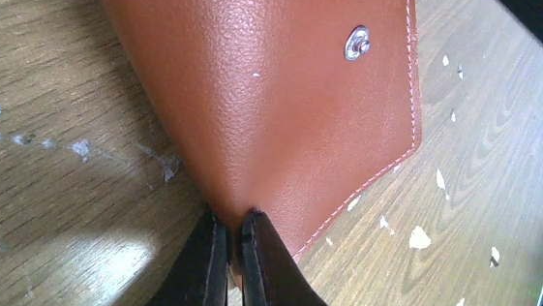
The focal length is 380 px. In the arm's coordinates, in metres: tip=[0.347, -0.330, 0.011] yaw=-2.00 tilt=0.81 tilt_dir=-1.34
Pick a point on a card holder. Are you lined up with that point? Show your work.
Card holder: pixel (253, 29)
Going straight down, the gripper lands at: (234, 237)
Offset right in the picture ≈ -0.011 m, after correcting for the viewing angle (in raw pixels, the point is right of the landing spot)
Offset up in the picture ≈ 0.048 m
Picture right, in the arm's axes = (cos(yaw), sin(yaw)) = (cos(-2.00), sin(-2.00)) = (-0.416, -0.909)
Picture up, in the arm's axes = (-sin(yaw), cos(yaw)) = (0.909, -0.416)
Move = offset right × picture right + offset up × picture up = -0.011 × (-0.416, -0.909) + 0.048 × (0.909, -0.416) = (0.048, -0.010) m
Goal = tip + move = (0.347, -0.330) + (0.048, -0.010) = (0.395, -0.340) m
Distance to move = √(0.048² + (-0.010)²) = 0.049 m
Lined up (within 0.02 m)? 0.049 ≥ 0.02, so no
